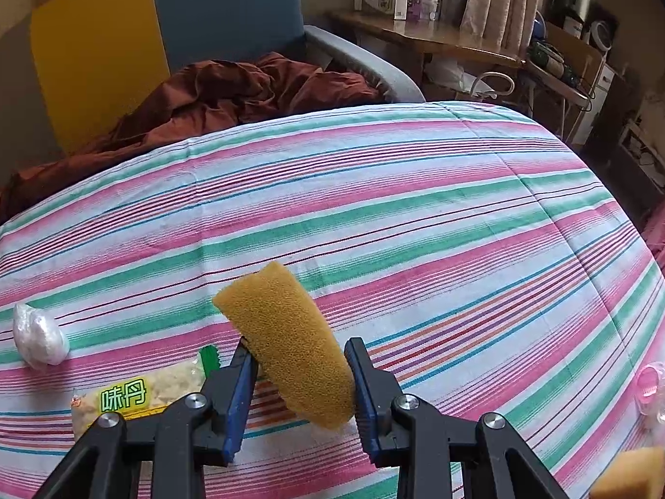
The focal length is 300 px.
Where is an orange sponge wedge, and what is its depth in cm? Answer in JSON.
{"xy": [267, 304], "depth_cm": 11.2}
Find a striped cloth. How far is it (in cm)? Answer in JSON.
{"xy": [449, 235], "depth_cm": 21.1}
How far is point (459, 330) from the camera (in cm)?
16.8
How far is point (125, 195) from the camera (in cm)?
24.9
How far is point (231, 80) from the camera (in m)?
0.404
